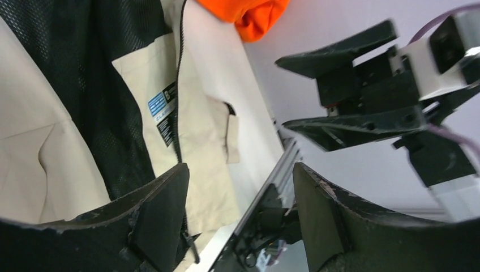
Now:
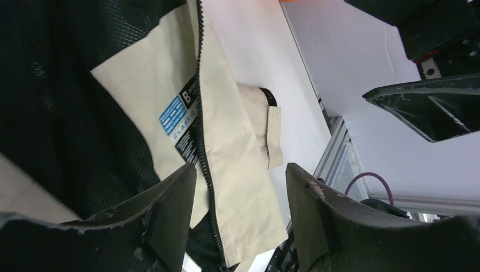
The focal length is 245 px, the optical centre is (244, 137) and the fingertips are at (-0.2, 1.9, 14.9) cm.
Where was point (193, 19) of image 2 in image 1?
[177, 42]
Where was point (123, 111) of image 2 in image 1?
[127, 88]
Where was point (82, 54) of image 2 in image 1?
[107, 51]
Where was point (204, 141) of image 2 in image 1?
[178, 127]
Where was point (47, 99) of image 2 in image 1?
[80, 79]
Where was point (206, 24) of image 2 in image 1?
[185, 47]
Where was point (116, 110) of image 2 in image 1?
[123, 87]
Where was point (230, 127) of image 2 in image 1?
[197, 120]
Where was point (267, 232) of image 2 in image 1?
[223, 209]
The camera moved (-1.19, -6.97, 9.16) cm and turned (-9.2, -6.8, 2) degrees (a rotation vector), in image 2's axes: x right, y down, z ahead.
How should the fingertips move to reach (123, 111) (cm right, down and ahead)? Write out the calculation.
Same point in image 1: (127, 88)
Lens distortion: small
Corrected for the turn = (127, 88) rotated by (9.2, 6.8, -2) degrees = (154, 53)
Disparity in y = 53 − 111 = -58 px
Pixels from centre = 53 − 137 = -84 px
Depth = (focal length × move down − pixels from centre × move ahead) ÷ disparity = (245 × (-6.97) − (-84) × 9.16) ÷ (-58) = (-1707.65 − (-769.44)) ÷ (-58) = -938.21 ÷ (-58) = 16.2 cm
Right of the camera = (x − centre x) × depth ÷ focal length = (123 − 244) × 16.2 ÷ 245 = -8.0 cm
Down from the camera = (y − centre y) × depth ÷ focal length = (111 − 137) × 16.2 ÷ 245 = -1.7 cm
Offset = (right, down, depth) − fingertips = (-8.0, -1.7, 16.2) − (-0.2, 1.9, 14.9) = (-7.8, -3.6, 1.3) cm
Between the fingers? no
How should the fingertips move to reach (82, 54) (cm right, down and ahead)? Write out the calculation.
Same point in image 1: (107, 51)
Lens distortion: small
Corrected for the turn = (107, 51) rotated by (9.2, 6.8, -2) degrees = (132, 15)
Disparity in x = 132 − 82 = 50 px
Pixels from centre = 132 − 244 = -112 px
Depth = (focal length × move right − pixels from centre × move ahead) ÷ disparity = (245 × (-1.19) − (-112) × 9.16) ÷ 50 = (-291.55 − (-1025.92)) ÷ 50 = 734.37 ÷ 50 = 14.7 cm
Right of the camera = (x − centre x) × depth ÷ focal length = (82 − 244) × 14.7 ÷ 245 = -9.7 cm
Down from the camera = (y − centre y) × depth ÷ focal length = (54 − 137) × 14.7 ÷ 245 = -5.0 cm
Offset = (right, down, depth) − fingertips = (-9.7, -5.0, 14.7) − (-0.2, 1.9, 14.9) = (-9.5, -6.9, -0.2) cm
Between the fingers? no
